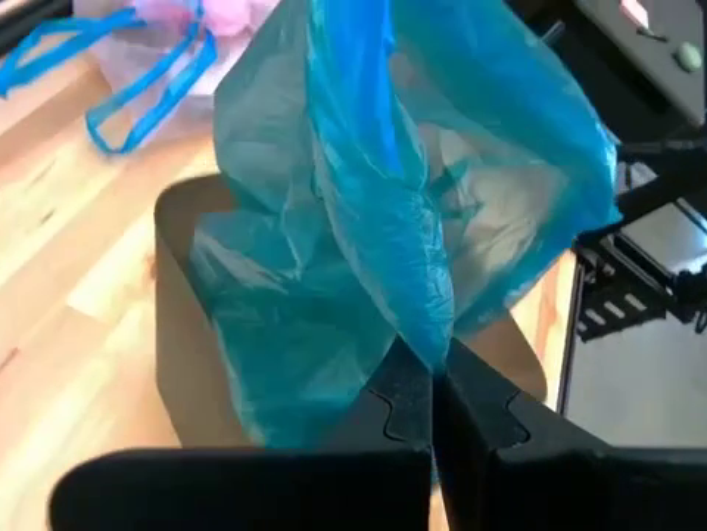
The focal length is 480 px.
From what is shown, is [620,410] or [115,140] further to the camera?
[620,410]

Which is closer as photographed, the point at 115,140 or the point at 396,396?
the point at 396,396

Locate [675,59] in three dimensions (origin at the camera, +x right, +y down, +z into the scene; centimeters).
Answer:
(66.3, -42.4, 93.2)

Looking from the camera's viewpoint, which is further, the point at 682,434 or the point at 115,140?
the point at 682,434

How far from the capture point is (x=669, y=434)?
1983 millimetres

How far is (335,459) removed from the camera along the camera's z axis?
35mm

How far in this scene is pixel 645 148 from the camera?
0.631 m

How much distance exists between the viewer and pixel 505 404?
68 mm

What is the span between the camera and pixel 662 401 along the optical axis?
2053 mm

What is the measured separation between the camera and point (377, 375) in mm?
79

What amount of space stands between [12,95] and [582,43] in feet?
3.015

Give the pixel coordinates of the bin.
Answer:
[192, 339]

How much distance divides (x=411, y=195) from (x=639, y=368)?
2.417 metres

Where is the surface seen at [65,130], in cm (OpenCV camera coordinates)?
(-27.0, -12.7, 46.7)

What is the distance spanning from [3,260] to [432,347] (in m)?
0.429

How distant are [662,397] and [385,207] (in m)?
2.504

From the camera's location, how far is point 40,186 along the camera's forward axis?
1.434ft

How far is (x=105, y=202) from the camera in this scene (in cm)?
45.7
